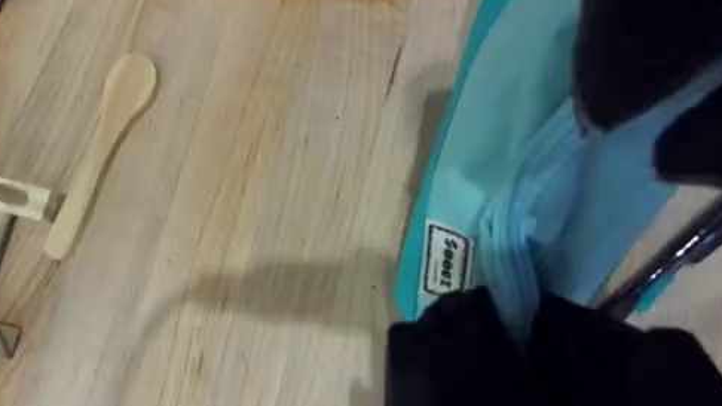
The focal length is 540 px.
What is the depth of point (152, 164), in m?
0.274
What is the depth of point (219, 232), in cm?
26.9
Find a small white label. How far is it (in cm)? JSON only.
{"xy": [446, 272], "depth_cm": 20.4}
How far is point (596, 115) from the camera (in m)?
0.108
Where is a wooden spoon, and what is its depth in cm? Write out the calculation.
Position in the image: (132, 76)
Edge pixels: (67, 253), (141, 55)
Size in pixels = sqrt((141 - 67)**2 + (253 - 55)**2) = 211 px
Physical size ~ 10.7 cm
Distance from the camera = focal length * physical size / size in pixels = 540 * 10.7 / 211 = 27.4 cm
